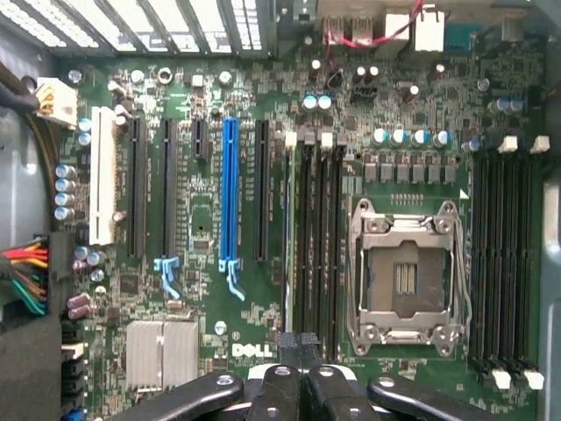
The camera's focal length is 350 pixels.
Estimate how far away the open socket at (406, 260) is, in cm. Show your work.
Actual size ≈ 8.4 cm
Endpoints: (405, 344), (407, 215)
Apparent size = √((407 - 405)² + (344 - 215)²) = 129 px
Distance = focal length · actual size / apparent size = 350 · 8.4 / 129 = 22.8 cm
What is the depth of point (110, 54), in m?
0.227
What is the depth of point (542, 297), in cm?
22.7
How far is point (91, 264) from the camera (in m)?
0.221
